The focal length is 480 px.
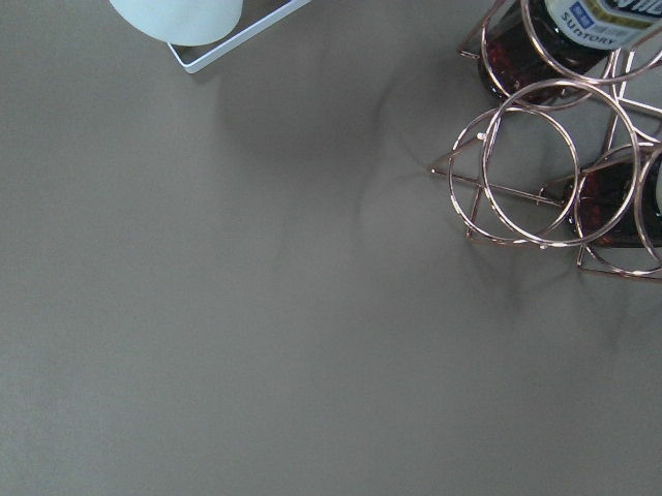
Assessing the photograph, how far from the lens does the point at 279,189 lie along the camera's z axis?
1.183ft

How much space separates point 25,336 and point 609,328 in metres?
0.447

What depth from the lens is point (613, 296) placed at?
1.245 feet

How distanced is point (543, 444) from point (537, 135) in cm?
24.3

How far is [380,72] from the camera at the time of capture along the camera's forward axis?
0.361 meters

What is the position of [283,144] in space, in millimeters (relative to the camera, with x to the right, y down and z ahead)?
(-36, -80, 359)

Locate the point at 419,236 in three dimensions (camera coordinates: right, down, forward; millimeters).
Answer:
(67, -11, 368)

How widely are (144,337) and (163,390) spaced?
43 millimetres

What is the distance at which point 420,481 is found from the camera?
0.376m

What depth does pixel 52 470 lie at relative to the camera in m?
0.360

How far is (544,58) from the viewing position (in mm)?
292

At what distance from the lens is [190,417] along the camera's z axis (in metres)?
0.364

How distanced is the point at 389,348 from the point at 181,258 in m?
0.171

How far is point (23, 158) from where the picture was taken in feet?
1.145

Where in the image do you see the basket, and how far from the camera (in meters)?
[538, 175], 0.372 meters
